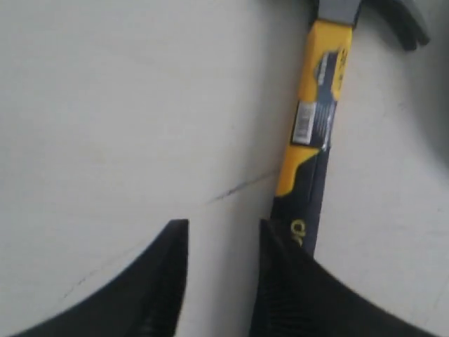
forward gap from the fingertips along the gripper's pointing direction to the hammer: 7.3 centimeters
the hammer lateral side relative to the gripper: right
